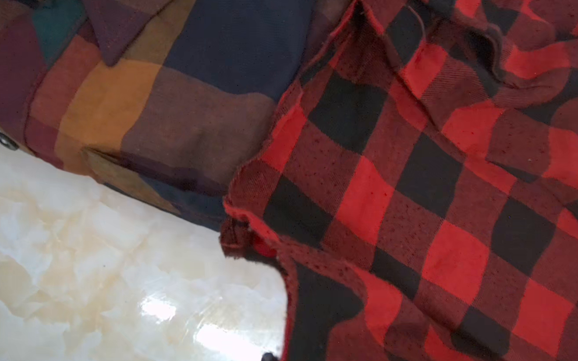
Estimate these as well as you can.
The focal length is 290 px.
| depth reading for the spot at column 502, row 94 | 7.2 inches. |
| depth to the spot at column 256, row 129 | 6.1 inches. |
| 3D distance between the spot at column 122, row 351 and the spot at column 290, row 166 | 6.2 inches. |
